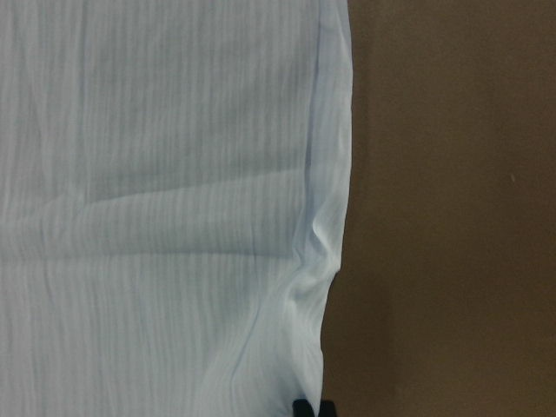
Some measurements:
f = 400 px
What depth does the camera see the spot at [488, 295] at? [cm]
18.4
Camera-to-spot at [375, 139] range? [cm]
19.0
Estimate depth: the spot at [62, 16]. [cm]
20.2
